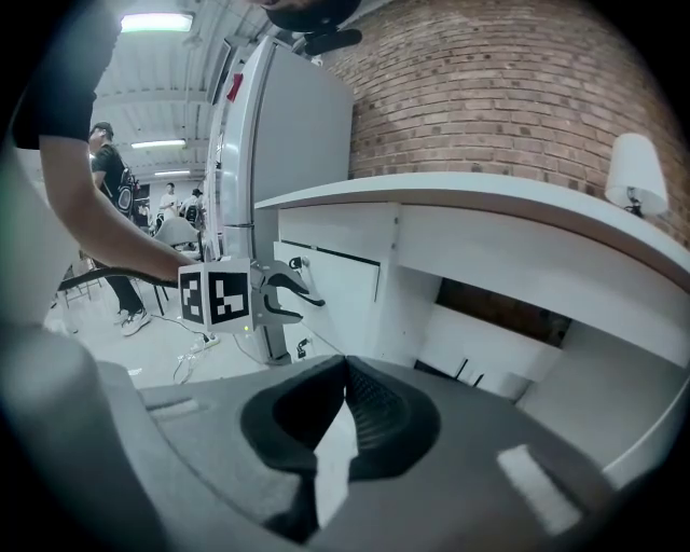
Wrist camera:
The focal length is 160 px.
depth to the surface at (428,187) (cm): 10.2
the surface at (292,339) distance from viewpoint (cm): 45.4
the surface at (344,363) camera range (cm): 9.9
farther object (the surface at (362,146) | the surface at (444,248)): surface at (362,146)
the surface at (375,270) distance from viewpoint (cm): 21.7
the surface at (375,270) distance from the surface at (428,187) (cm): 12.9
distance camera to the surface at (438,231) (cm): 16.6
